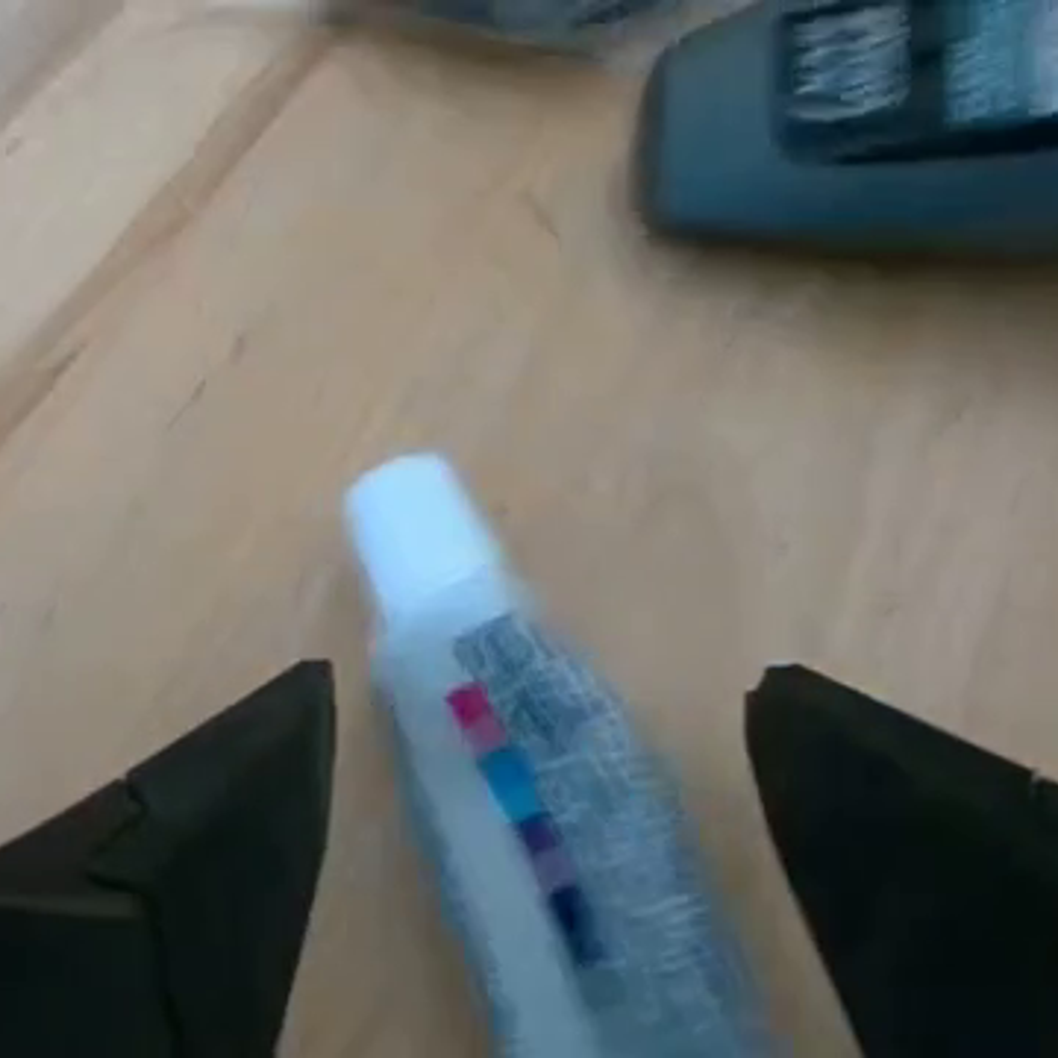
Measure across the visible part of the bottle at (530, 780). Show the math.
Real size: about 2.8 cm
Endpoints: (415, 828), (635, 737)
Apparent size = sqrt((635 - 415)^2 + (828 - 737)^2) = 238 px
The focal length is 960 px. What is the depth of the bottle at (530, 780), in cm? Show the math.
Distance = focal length * real size / apparent size = 960 * 2.8 / 238 = 11.3 cm
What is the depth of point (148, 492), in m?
0.144
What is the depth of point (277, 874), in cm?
8.3
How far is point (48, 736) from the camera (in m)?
0.124
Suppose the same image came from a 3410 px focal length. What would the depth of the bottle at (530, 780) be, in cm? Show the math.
Distance = focal length * real size / apparent size = 3410 * 2.8 / 238 = 40.1 cm
